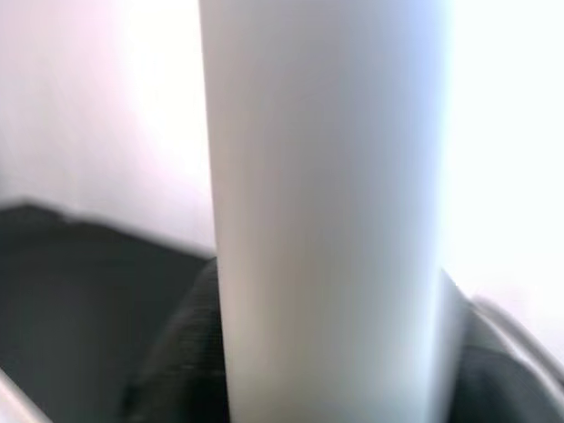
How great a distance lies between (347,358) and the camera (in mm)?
61

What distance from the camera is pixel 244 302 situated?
65mm

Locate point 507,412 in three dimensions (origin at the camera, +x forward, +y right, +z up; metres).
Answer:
(0.061, 0.038, -0.034)

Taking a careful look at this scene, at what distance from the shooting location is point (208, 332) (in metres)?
0.069

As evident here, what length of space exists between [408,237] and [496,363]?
0.031 metres

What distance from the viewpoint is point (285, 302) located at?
61mm

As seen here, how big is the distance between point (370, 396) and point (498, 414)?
2.2 cm

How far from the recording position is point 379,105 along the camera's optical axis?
5.3 centimetres

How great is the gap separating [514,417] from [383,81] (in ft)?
0.191

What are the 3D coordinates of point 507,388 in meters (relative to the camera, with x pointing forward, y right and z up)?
(0.064, 0.039, -0.031)

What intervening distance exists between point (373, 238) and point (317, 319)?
16mm

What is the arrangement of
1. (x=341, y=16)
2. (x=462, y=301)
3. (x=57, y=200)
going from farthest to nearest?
(x=57, y=200) → (x=462, y=301) → (x=341, y=16)

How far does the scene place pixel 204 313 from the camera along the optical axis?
7.2 cm

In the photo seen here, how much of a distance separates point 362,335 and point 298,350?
0.011 metres

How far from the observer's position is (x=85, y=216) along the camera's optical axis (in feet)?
2.612

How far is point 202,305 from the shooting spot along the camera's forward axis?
73mm

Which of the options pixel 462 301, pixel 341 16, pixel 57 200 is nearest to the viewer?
pixel 341 16

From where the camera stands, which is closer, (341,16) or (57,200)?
(341,16)

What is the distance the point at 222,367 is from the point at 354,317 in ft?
0.088

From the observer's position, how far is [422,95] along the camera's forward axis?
55 millimetres

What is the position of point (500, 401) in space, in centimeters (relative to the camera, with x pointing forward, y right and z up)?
(6.3, 3.8, -3.3)

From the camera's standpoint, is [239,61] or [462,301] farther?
[462,301]
